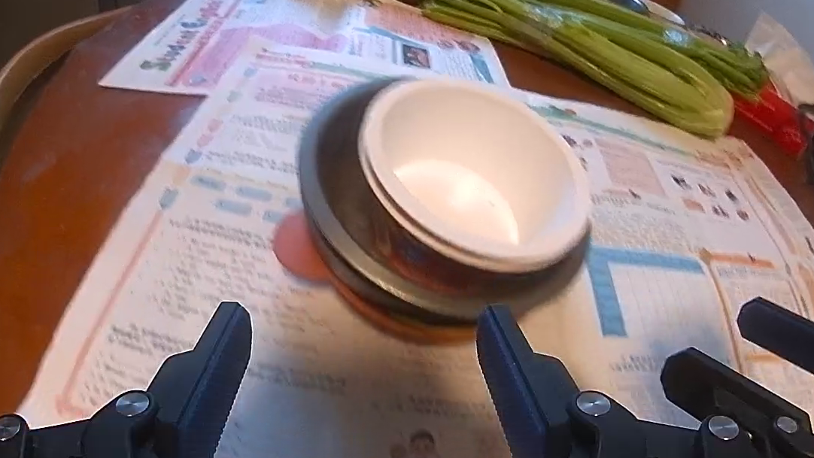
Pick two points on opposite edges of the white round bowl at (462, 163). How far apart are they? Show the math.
Real size ≈ 10.8 cm
Edge pixels: (377, 95), (569, 251)
Size in pixels = sqrt((569 - 377)^2 + (251 - 95)^2) = 247 px
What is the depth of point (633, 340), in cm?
23.0
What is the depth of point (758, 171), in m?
0.417
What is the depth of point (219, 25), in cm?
46.2
